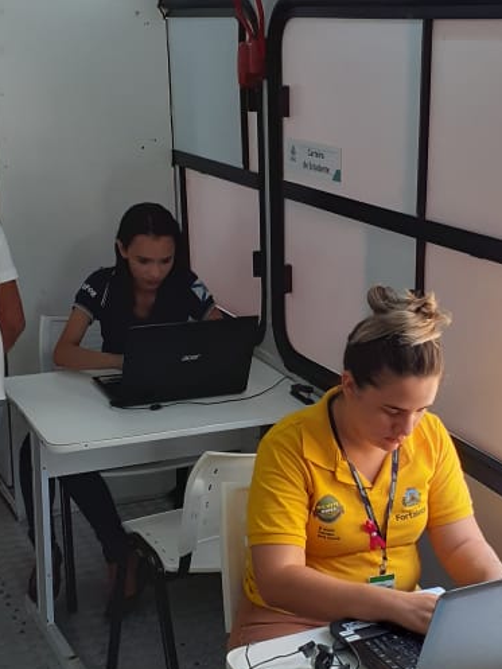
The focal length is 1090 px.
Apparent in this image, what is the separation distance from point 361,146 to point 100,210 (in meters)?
1.63

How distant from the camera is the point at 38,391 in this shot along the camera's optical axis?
3909mm

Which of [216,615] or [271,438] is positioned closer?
[271,438]

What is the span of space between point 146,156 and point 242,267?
76 cm

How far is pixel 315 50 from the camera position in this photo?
3.86 meters

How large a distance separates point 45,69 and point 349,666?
3274 millimetres

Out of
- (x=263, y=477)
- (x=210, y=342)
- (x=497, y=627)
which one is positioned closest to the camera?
(x=497, y=627)

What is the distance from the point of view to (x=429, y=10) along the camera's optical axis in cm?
314

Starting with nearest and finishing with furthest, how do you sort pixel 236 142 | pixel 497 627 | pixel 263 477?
pixel 497 627
pixel 263 477
pixel 236 142

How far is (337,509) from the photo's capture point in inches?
98.2

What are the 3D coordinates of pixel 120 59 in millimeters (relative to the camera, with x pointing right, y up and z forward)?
(-564, 1187, 4873)

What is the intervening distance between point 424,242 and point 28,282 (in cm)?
208

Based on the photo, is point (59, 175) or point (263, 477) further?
point (59, 175)

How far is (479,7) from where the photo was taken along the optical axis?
292cm

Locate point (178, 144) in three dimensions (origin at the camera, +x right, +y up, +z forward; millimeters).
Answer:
(-325, 852, 5026)

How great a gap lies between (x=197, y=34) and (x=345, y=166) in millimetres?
1293

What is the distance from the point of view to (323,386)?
4.07m

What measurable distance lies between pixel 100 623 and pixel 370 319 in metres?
1.99

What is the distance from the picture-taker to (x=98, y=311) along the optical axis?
4.19 meters

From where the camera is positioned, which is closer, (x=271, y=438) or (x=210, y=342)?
(x=271, y=438)

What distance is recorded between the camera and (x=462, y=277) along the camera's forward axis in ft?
10.5

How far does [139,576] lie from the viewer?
13.3ft

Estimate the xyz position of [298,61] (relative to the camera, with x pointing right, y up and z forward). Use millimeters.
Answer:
(172, 975, 3990)
